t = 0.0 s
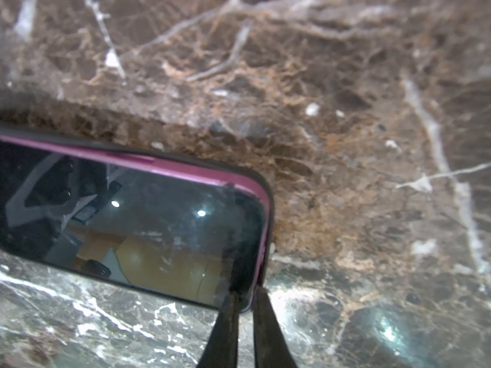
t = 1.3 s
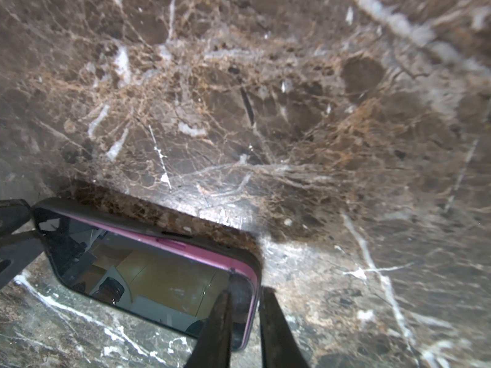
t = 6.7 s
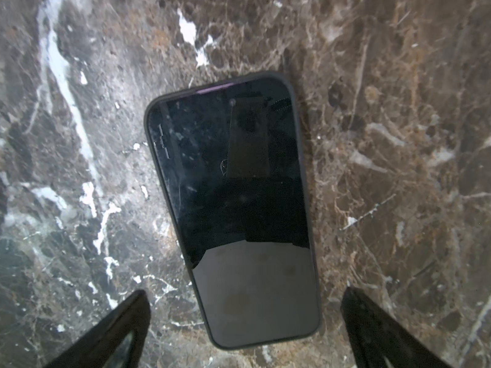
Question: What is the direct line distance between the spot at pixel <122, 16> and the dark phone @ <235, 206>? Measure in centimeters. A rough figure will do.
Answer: 10 cm.

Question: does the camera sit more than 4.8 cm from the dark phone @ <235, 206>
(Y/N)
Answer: Y.

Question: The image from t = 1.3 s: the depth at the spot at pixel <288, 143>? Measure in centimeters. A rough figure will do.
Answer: 10 cm.

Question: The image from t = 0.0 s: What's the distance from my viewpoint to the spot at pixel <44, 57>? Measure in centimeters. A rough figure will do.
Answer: 8 cm.

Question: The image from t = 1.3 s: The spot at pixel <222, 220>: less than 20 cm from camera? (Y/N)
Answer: Y.

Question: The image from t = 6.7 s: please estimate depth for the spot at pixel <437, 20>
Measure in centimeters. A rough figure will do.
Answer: 10 cm.

